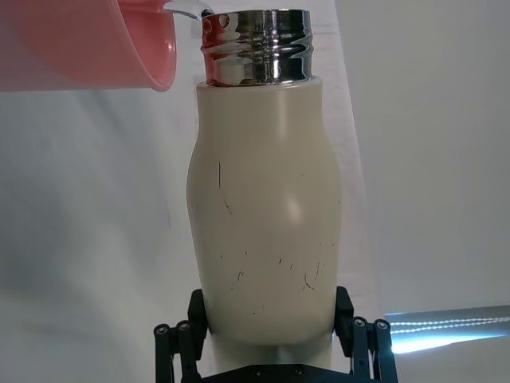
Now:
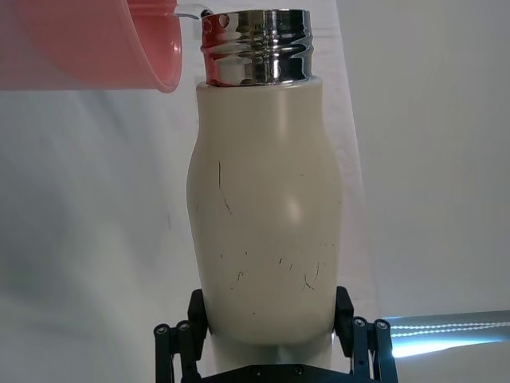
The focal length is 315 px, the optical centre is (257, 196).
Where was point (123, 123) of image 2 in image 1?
[121, 123]
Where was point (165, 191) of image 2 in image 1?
[164, 190]
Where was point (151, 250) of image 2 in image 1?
[151, 250]
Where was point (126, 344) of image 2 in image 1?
[127, 344]
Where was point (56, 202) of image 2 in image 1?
[53, 203]
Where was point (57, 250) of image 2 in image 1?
[56, 251]
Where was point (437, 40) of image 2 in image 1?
[436, 35]
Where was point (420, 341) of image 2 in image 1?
[422, 337]
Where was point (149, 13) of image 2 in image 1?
[143, 12]
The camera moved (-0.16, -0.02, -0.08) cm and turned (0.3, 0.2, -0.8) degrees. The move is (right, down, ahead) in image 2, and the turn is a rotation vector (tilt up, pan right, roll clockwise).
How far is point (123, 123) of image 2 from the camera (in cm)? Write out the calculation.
Match in image 1: (121, 123)
Lens distortion: small
With the camera's turn undone = (121, 123) rotated by (-0.3, -0.2, 0.8) degrees = (121, 123)
Parallax in x = 121 - 123 = -2 px, too small to triangulate
Estimated depth ≈ 27.4 cm
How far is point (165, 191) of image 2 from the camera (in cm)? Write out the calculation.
Match in image 1: (164, 190)
Lens distortion: small
With the camera's turn undone = (164, 190) rotated by (-0.3, -0.2, 0.8) degrees = (163, 190)
Parallax in x = 163 - 165 = -2 px, too small to triangulate
Estimated depth ≈ 37.5 cm
